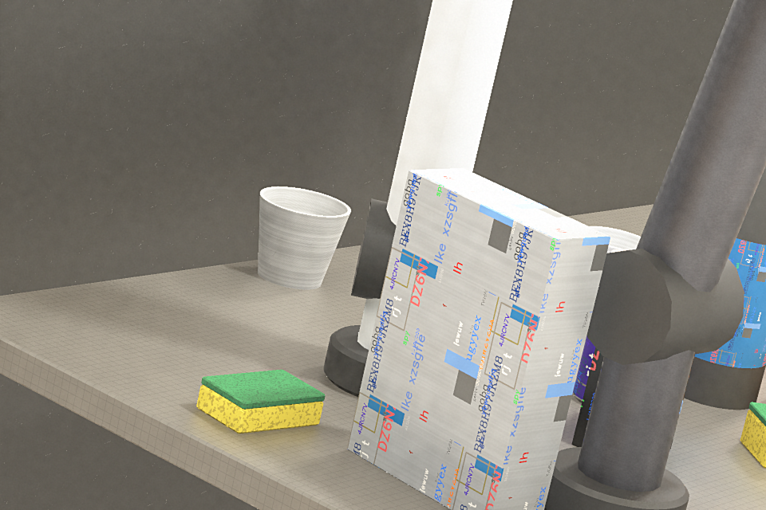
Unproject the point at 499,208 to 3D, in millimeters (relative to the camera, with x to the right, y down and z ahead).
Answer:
(86, -34, 1991)

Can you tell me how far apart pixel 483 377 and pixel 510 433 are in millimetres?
48

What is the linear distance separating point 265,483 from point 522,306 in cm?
23.8

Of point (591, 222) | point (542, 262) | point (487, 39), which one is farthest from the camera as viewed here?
point (591, 222)

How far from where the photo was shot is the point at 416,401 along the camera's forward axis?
2.049m

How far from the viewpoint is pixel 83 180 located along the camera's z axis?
2509 mm

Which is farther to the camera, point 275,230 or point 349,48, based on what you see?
point 349,48

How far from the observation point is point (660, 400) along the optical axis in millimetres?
2030

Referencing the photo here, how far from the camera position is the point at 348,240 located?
9.397 feet

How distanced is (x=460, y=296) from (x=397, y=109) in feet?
2.831

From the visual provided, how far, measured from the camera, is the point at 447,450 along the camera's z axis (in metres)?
2.029

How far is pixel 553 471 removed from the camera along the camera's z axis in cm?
203.3

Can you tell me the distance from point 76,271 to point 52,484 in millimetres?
224

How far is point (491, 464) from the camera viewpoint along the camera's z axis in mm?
1996

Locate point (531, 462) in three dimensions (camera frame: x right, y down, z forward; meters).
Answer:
(0.111, 0.154, 2.011)

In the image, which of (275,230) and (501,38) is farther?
(275,230)

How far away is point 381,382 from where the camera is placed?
2076mm
